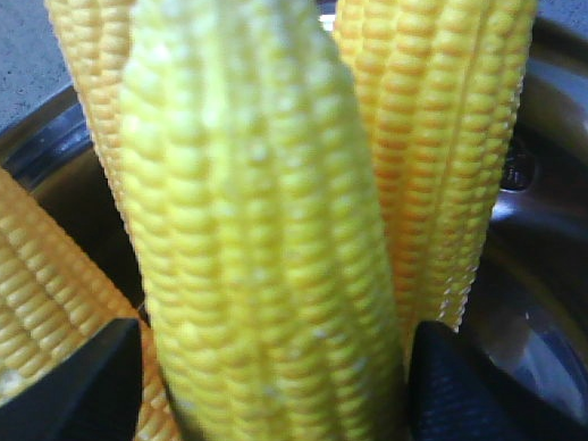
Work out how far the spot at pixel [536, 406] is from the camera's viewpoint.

85 mm

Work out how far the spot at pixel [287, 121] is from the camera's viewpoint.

81 mm

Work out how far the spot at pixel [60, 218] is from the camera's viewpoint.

200 mm

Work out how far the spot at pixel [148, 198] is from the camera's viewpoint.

85 mm

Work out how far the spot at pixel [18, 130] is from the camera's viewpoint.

193 mm

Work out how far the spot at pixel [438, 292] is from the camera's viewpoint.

135 mm

